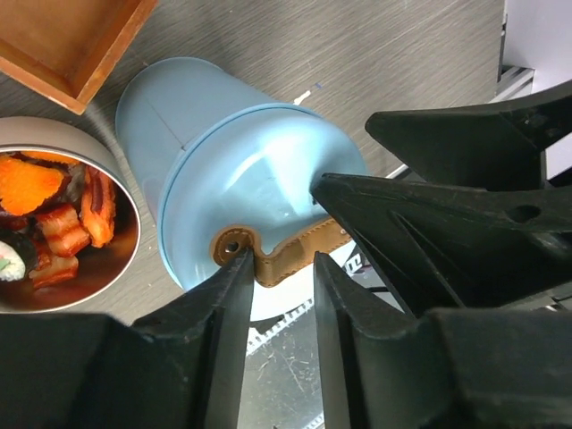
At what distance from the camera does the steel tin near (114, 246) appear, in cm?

Approximately 26.1 centimeters.

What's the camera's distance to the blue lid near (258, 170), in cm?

Approximately 14.1 centimeters.

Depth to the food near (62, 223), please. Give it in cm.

Approximately 22.7 centimeters.

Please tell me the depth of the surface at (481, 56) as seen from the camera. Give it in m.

Approximately 0.416 meters.

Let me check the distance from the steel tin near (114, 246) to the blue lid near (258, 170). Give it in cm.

Approximately 17.3 centimeters.

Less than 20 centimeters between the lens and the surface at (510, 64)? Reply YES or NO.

NO.

